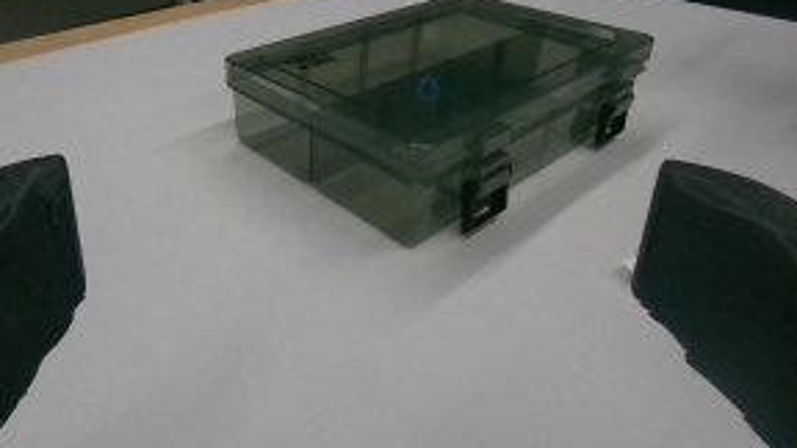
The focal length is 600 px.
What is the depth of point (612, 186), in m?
0.296
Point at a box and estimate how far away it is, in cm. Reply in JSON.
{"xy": [413, 103], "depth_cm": 31.6}
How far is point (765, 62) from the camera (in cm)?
44.6
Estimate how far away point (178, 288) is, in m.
0.230
